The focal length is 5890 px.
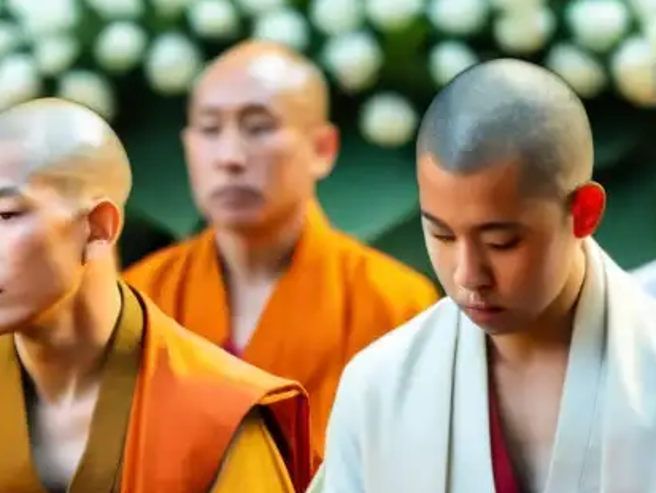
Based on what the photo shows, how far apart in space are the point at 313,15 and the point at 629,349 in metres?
3.15

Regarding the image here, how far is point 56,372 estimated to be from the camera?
8.74 metres

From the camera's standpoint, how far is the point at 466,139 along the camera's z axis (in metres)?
7.92

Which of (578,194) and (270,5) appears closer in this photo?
(578,194)

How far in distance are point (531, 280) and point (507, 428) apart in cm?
32

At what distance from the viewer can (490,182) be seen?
788 centimetres

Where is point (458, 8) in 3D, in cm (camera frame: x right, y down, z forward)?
(24, -44, 1095)

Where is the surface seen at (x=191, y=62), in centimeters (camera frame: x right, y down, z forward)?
(-26, -35, 1124)

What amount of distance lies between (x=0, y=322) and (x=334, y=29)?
2747 millimetres

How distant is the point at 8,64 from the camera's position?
37.1ft

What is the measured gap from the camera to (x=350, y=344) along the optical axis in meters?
10.5

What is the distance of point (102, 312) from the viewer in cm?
875

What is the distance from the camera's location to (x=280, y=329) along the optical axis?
10.5 meters

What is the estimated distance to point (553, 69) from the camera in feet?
35.7

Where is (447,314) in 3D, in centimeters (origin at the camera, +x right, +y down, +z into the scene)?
(17, 10, 846)

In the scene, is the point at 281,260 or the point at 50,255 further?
the point at 281,260

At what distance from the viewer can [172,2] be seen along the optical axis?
11327 millimetres

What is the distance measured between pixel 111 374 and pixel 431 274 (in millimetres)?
3166

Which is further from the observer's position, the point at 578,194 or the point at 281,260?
the point at 281,260

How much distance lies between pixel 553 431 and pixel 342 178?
3144 mm

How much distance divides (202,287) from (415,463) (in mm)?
2679
